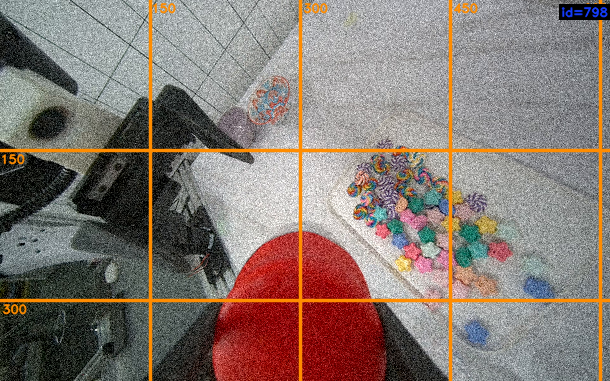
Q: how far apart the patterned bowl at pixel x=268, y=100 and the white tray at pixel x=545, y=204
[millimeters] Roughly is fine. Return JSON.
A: {"estimate_mm": 540}
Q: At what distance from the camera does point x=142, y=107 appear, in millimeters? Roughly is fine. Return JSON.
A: {"estimate_mm": 175}
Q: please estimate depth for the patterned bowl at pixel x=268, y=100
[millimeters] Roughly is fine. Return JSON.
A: {"estimate_mm": 558}
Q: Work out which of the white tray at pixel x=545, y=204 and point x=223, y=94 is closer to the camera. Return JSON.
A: {"estimate": "white tray at pixel x=545, y=204"}
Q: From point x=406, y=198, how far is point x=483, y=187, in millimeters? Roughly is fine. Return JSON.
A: {"estimate_mm": 102}
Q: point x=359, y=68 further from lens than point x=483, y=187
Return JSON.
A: {"estimate": true}
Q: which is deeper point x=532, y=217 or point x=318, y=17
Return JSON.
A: {"estimate": "point x=318, y=17"}
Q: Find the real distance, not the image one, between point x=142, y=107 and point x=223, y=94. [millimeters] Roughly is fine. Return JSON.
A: {"estimate_mm": 545}
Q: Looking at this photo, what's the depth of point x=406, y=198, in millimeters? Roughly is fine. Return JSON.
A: {"estimate_mm": 351}
